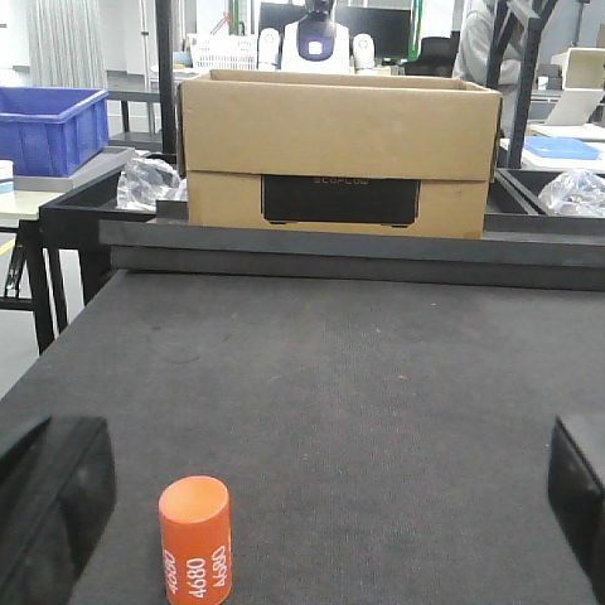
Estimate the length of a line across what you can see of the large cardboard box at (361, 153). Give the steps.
Real span ~ 45.2 cm
Opposite edges: (183, 145), (493, 160)
Span in pixels = sqrt((493 - 183)**2 + (160 - 145)**2) = 310 px
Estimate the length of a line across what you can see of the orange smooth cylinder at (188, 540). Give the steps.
Real span ~ 4.3 cm
Opposite edges: (161, 541), (229, 539)
Span in pixels = sqrt((229 - 161)**2 + (541 - 539)**2) = 68 px
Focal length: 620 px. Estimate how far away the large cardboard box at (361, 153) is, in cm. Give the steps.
Depth = focal length * real span / span in pixels = 620 * 45.2 / 310 = 90.4 cm
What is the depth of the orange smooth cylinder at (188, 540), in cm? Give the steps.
Depth = focal length * real span / span in pixels = 620 * 4.3 / 68 = 39.2 cm
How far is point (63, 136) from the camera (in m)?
1.467
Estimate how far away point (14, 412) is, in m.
0.622
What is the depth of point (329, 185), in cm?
93.1
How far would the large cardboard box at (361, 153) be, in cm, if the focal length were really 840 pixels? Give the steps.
Depth = focal length * real span / span in pixels = 840 * 45.2 / 310 = 122.5 cm
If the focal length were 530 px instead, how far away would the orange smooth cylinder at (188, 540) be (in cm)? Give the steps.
Depth = focal length * real span / span in pixels = 530 * 4.3 / 68 = 33.5 cm
